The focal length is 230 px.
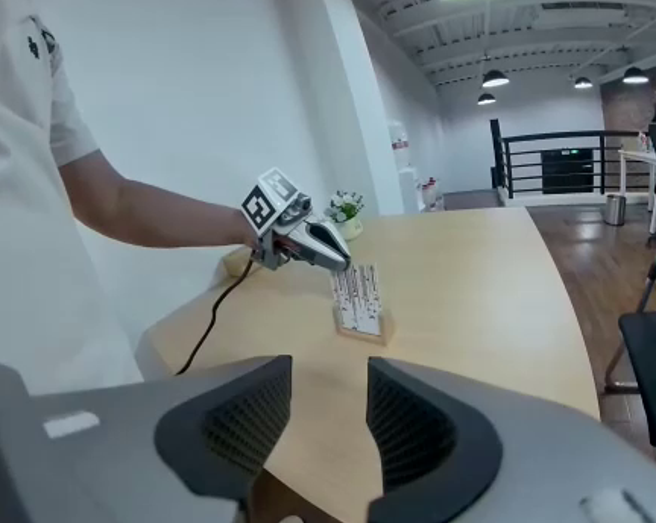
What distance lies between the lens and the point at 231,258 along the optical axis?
31.15 inches

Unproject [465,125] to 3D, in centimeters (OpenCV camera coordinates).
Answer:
(326.1, -319.4, 439.3)

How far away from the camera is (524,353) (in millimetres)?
265

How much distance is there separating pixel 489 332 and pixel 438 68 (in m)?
6.20

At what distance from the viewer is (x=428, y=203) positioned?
2.68 meters

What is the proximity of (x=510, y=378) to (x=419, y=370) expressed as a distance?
276 mm

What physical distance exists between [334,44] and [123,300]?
62.65 inches

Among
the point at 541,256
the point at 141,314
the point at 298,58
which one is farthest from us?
the point at 298,58

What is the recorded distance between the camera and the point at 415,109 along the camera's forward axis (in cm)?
315.4

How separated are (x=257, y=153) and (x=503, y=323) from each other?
1.04m

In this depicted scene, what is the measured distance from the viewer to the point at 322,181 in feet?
4.25

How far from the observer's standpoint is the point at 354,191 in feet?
4.55

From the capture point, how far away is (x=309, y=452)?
0.781 ft

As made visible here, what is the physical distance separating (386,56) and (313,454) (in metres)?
3.83

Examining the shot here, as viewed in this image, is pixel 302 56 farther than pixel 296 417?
Yes

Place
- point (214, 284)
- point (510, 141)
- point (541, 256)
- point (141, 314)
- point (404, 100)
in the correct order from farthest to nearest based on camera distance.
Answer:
1. point (404, 100)
2. point (510, 141)
3. point (214, 284)
4. point (141, 314)
5. point (541, 256)

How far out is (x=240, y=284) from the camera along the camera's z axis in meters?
0.74

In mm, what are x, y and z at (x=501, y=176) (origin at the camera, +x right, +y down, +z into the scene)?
(2874, -1368, 3087)

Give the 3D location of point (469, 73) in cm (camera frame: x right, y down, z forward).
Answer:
(322.0, -420.2, 370.3)

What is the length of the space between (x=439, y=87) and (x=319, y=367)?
6.43m

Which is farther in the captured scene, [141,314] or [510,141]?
[510,141]

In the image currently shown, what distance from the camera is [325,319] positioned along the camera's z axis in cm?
48.0

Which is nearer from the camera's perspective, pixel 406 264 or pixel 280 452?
pixel 280 452
